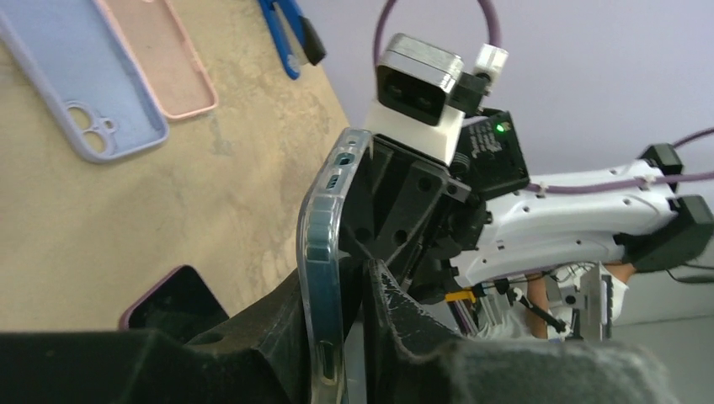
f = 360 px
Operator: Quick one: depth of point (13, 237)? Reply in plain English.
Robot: From the lens, point (13, 237) is about 20.1 centimetres away.
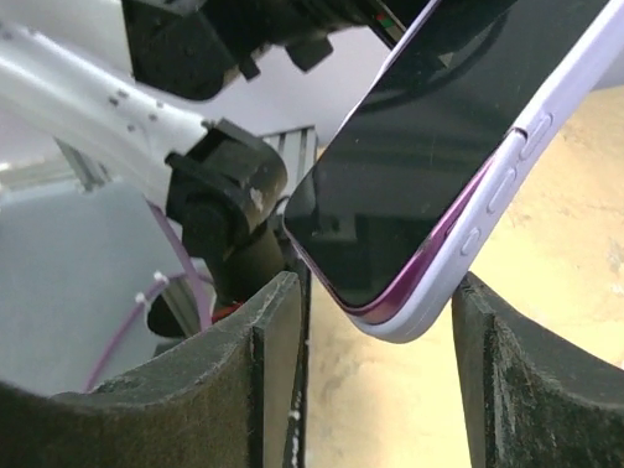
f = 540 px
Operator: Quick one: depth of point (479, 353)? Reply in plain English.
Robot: From the lens, point (479, 353) is about 10.4 centimetres away.
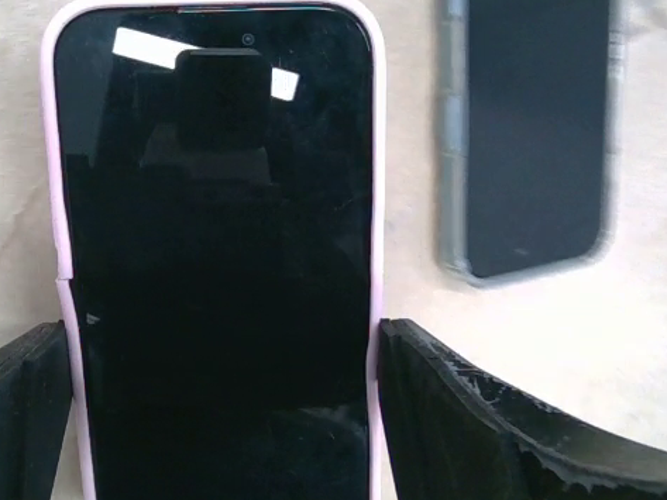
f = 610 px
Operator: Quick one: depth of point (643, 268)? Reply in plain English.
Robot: From the lens, point (643, 268) is about 27.8 centimetres away.
